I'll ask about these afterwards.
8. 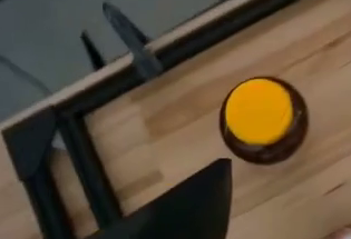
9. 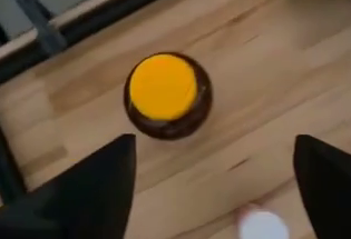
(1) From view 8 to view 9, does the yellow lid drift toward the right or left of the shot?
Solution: Left
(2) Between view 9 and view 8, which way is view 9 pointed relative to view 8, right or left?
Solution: Right
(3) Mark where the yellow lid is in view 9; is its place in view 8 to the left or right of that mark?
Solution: Right
